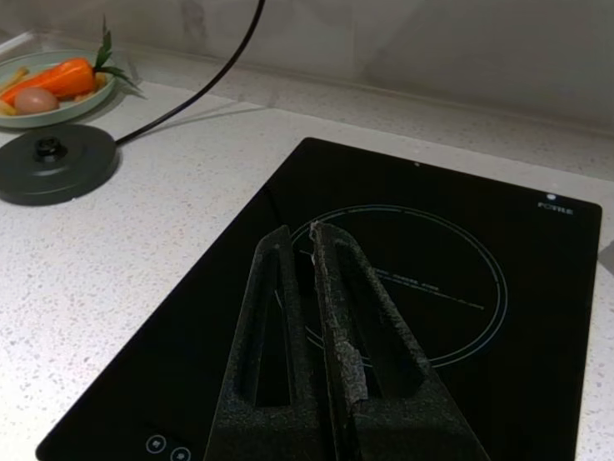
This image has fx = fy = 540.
Quick one: depth of the hob seen at 440,288? Tell me briefly.
Answer: Depth: 43.5 centimetres.
If I'm looking through this camera, how far away is the point at 502,254? Tell me briefly.
Answer: 46.4 centimetres from the camera.
Give the depth of the point at 392,6 relative to the camera. Tell me briefly.
Answer: Depth: 55.9 centimetres.
Can you tell how far the point at 533,47 is from the camera? Tell me briefly.
Answer: 52.9 centimetres.
depth check: the point at 157,311 vs the point at 90,7, which is farther
Tell me briefly.
Answer: The farther one is the point at 90,7.
Ranking the point at 152,164 and the point at 70,415 by distance from the camera, which comes out farther? Tell me briefly.
Answer: The point at 152,164.
Length of the straight line joining the hob seen at 440,288 and the point at 502,254? Tell me briefly.
Answer: Close to 7.0 centimetres.
